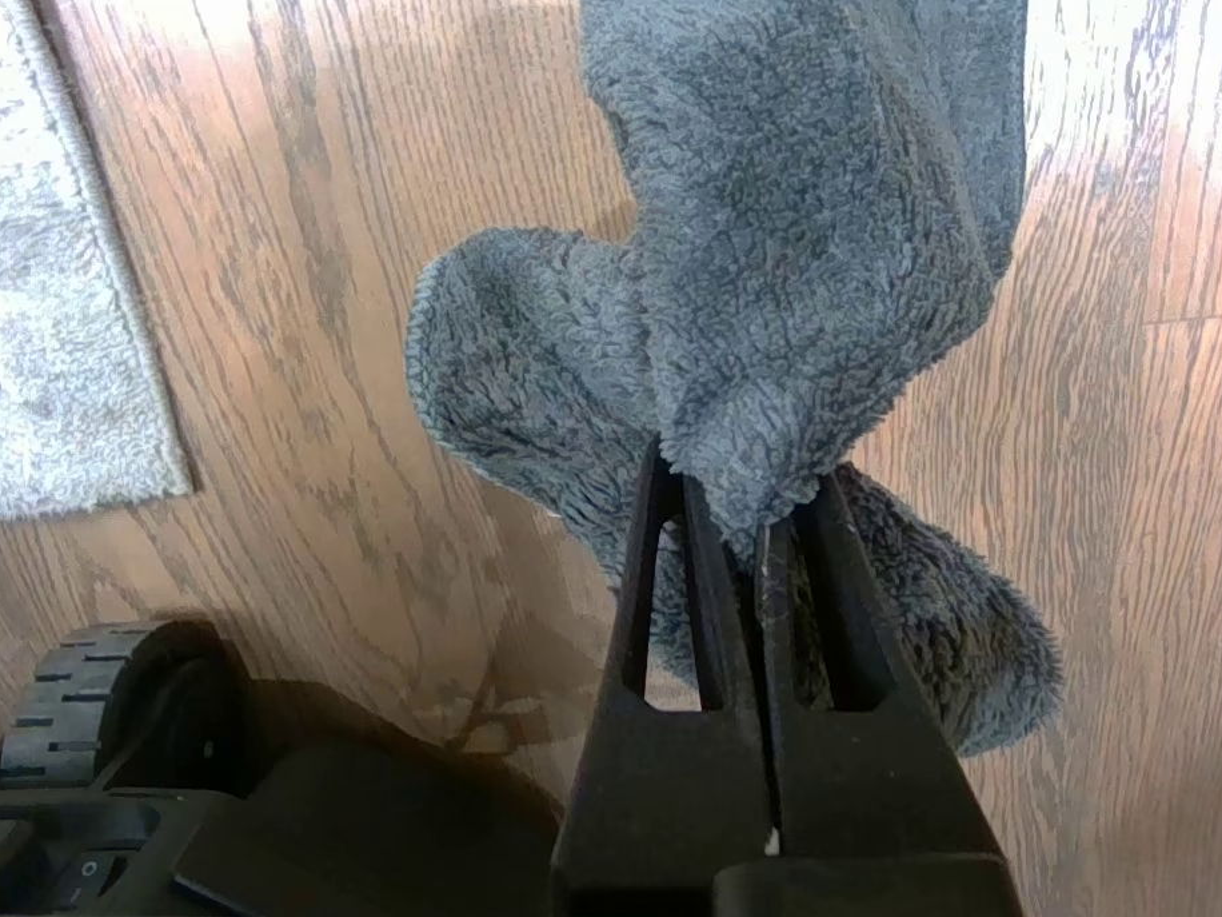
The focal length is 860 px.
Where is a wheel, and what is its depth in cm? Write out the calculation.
Location: (86, 705)
Edge pixels: (55, 650), (132, 737)
Apparent size = √((132 − 55)² + (737 − 650)²) = 116 px
Physical size ≈ 6.2 cm
Distance = focal length × physical size / apparent size = 860 × 6.2 / 116 = 46.0 cm
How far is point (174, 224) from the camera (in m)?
0.440
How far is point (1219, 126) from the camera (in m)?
0.411
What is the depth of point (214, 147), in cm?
42.4
